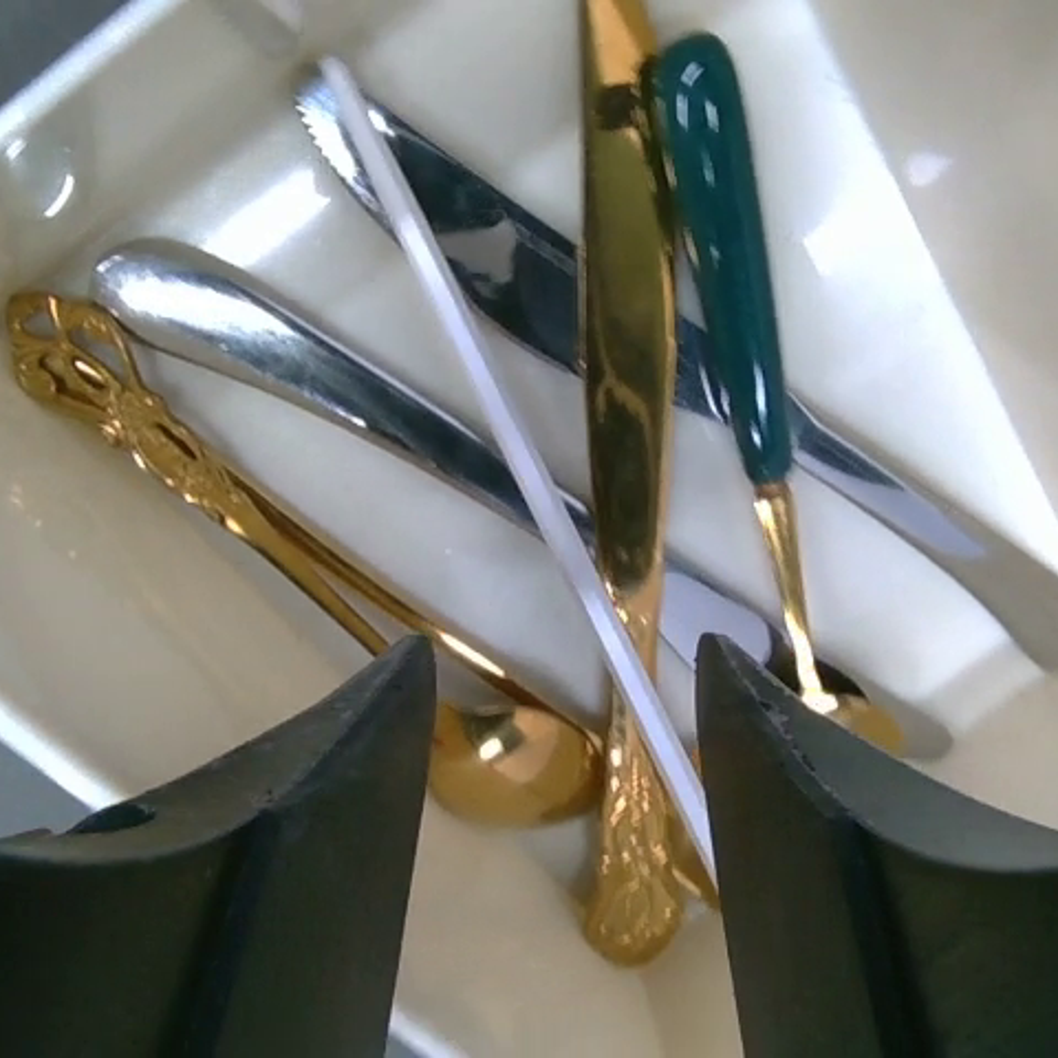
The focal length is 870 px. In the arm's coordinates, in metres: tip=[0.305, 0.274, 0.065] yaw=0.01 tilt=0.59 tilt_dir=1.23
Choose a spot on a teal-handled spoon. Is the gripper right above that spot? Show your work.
Teal-handled spoon: pixel (719, 245)
Going straight down, the gripper lands at: (524, 568)
Error right in the picture ≈ 0.035 m
Error up in the picture ≈ 0.067 m
Picture right, in the arm's axes = (cos(yaw), sin(yaw)) = (cos(0.01), sin(0.01)) = (1.000, 0.010)
Picture up, in the arm's axes = (-sin(yaw), cos(yaw)) = (-0.010, 1.000)
Move = error right × picture right + error up × picture up = 0.035 × (1.000, 0.010) + 0.067 × (-0.010, 1.000) = (0.034, 0.067) m
New position = tip + move = (0.305, 0.274) + (0.034, 0.067) = (0.339, 0.341) m
Distance to move = √(0.034² + 0.067²) = 0.075 m
Lined up (within 0.02 m)? 0.075 ≥ 0.02, so no
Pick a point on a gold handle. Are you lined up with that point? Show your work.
Gold handle: pixel (629, 331)
Going straight down, the gripper lands at: (524, 568)
Error right in the picture ≈ 0.020 m
Error up in the picture ≈ 0.051 m
Picture right, in the arm's axes = (cos(yaw), sin(yaw)) = (cos(0.01), sin(0.01)) = (1.000, 0.010)
Picture up, in the arm's axes = (-sin(yaw), cos(yaw)) = (-0.010, 1.000)
Move = error right × picture right + error up × picture up = 0.020 × (1.000, 0.010) + 0.051 × (-0.010, 1.000) = (0.019, 0.051) m
New position = tip + move = (0.305, 0.274) + (0.019, 0.051) = (0.324, 0.325) m
Distance to move = √(0.019² + 0.051²) = 0.054 m
Lined up (within 0.02 m)? 0.054 ≥ 0.02, so no
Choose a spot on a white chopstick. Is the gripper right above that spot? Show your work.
White chopstick: pixel (479, 375)
Going straight down, the gripper lands at: (524, 568)
Error right in the picture ≈ -0.010 m
Error up in the picture ≈ 0.042 m
Picture right, in the arm's axes = (cos(yaw), sin(yaw)) = (cos(0.01), sin(0.01)) = (1.000, 0.010)
Picture up, in the arm's axes = (-sin(yaw), cos(yaw)) = (-0.010, 1.000)
Move = error right × picture right + error up × picture up = -0.010 × (1.000, 0.010) + 0.042 × (-0.010, 1.000) = (-0.010, 0.042) m
New position = tip + move = (0.305, 0.274) + (-0.010, 0.042) = (0.295, 0.316) m
Distance to move = √((-0.010)² + 0.042²) = 0.043 m
Lined up (within 0.02 m)? 0.043 ≥ 0.02, so no
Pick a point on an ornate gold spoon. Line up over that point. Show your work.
Ornate gold spoon: pixel (214, 488)
Going straight down, the gripper lands at: (524, 568)
Error right in the picture ≈ -0.061 m
Error up in the picture ≈ 0.022 m
Picture right, in the arm's axes = (cos(yaw), sin(yaw)) = (cos(0.01), sin(0.01)) = (1.000, 0.010)
Picture up, in the arm's axes = (-sin(yaw), cos(yaw)) = (-0.010, 1.000)
Move = error right × picture right + error up × picture up = -0.061 × (1.000, 0.010) + 0.022 × (-0.010, 1.000) = (-0.061, 0.021) m
New position = tip + move = (0.305, 0.274) + (-0.061, 0.021) = (0.244, 0.295) m
Distance to move = √((-0.061)² + 0.021²) = 0.065 m
Lined up before the move (within 0.02 m)? 0.065 ≥ 0.02, so no
